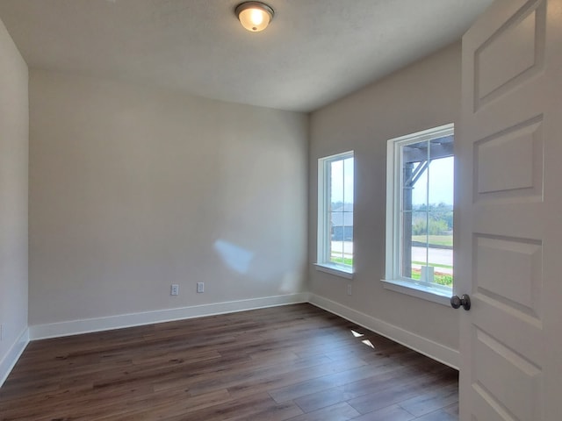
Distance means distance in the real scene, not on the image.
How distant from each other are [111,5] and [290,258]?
3.37m

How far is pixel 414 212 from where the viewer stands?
323 cm

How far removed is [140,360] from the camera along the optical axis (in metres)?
2.82

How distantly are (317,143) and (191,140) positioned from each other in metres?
1.66

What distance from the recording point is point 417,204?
3.20 m

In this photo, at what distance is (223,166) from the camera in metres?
4.15

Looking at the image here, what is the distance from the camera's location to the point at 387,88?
3361mm

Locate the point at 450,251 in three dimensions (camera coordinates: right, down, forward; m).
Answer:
(1.44, 0.35, 2.84)

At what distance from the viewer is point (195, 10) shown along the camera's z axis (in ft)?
7.47

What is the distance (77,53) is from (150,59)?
0.61 meters

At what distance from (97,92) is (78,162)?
2.52ft

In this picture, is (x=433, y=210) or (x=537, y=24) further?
(x=433, y=210)

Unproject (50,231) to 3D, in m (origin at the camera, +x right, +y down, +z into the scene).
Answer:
(-2.29, 0.21, 3.31)

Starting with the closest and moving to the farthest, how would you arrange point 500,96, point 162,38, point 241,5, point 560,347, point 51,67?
point 560,347 → point 500,96 → point 241,5 → point 162,38 → point 51,67

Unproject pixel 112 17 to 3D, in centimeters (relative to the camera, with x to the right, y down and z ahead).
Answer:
(-119, -137, 237)

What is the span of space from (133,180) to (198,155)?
775 mm

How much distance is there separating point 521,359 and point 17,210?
3558 mm

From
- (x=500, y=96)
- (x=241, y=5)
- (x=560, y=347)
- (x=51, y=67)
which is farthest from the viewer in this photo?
(x=51, y=67)

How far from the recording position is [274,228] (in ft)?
14.7

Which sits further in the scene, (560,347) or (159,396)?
(159,396)

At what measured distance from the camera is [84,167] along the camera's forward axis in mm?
3453

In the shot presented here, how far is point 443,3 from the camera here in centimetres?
219

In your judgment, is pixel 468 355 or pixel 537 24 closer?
pixel 537 24
